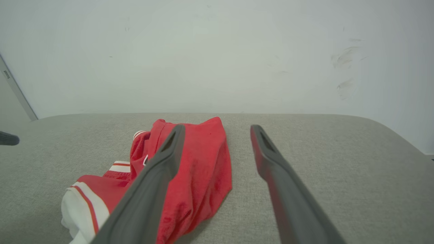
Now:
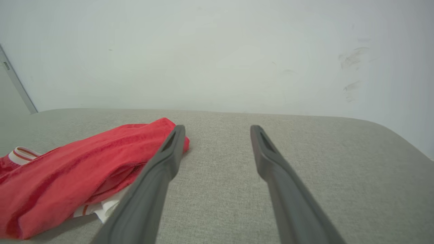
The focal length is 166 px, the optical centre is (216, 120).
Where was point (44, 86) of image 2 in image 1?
[44, 94]
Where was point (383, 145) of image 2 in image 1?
[375, 139]
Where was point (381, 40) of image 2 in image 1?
[371, 38]
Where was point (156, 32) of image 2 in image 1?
[153, 37]
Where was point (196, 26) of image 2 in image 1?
[192, 31]
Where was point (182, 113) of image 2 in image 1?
[181, 115]
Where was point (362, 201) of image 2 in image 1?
[354, 192]
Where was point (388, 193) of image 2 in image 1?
[378, 184]
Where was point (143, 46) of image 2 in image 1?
[141, 51]
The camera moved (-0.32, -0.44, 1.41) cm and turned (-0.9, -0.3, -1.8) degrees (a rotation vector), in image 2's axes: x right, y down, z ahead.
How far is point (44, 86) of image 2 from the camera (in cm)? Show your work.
Match in image 1: (44, 94)
Lens distortion: too large to triangulate
Depth by eye ≈ 77.4 cm
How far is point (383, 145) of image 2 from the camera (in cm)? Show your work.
Match in image 1: (375, 139)
Lens distortion: too large to triangulate
Depth by eye ≈ 30.7 cm
